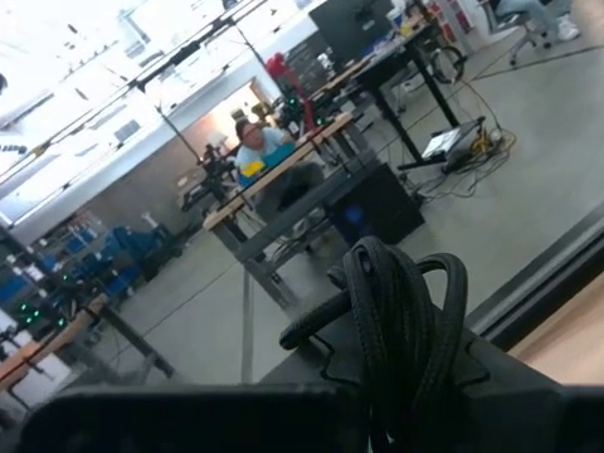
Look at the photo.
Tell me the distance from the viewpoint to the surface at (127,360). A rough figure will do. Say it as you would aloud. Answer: three hundred twenty-five centimetres
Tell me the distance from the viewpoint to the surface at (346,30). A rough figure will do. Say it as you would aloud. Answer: two hundred seventy-eight centimetres
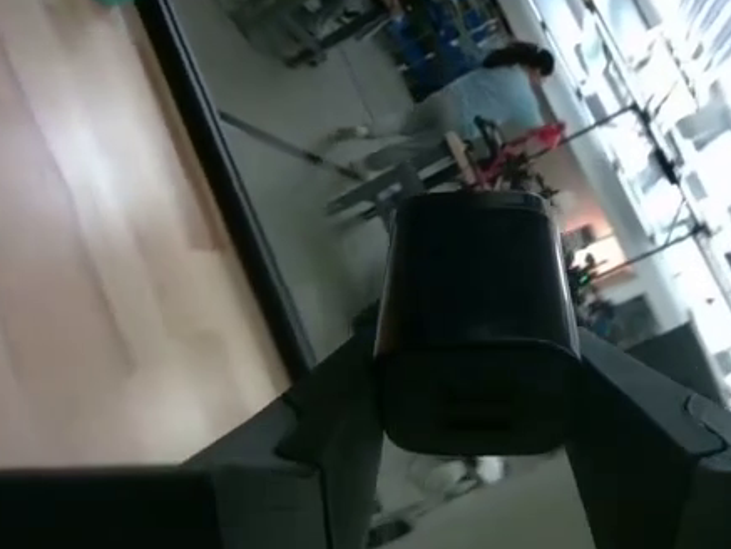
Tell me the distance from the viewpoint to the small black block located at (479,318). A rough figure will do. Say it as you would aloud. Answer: nine centimetres
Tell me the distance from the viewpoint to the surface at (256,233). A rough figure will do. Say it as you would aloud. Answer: forty-one centimetres
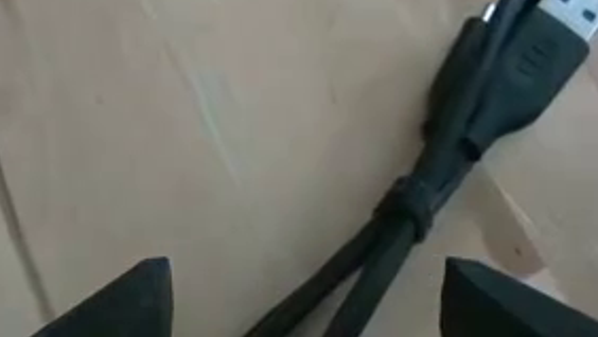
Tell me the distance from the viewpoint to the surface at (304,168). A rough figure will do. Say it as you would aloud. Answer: thirteen centimetres
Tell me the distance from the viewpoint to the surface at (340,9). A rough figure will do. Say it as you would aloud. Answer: fourteen centimetres
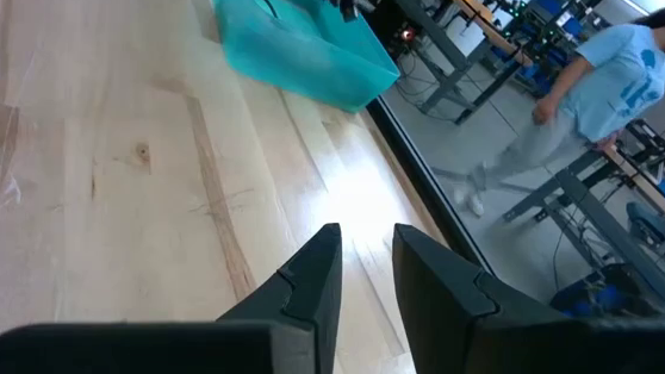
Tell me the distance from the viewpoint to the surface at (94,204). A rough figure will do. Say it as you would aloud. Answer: twenty centimetres
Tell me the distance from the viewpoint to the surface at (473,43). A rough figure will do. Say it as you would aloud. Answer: three hundred nineteen centimetres
